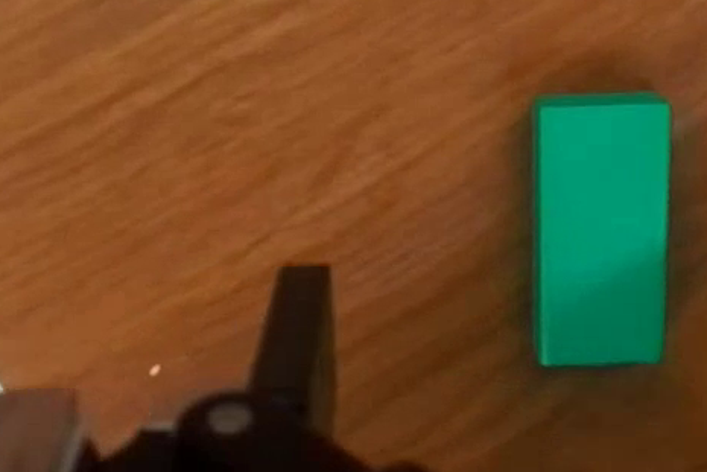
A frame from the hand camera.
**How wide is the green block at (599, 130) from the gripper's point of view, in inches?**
Close to 1.2in.

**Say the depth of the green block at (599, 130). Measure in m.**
Somewhere near 0.253m.

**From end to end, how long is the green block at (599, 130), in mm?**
Roughly 66mm.

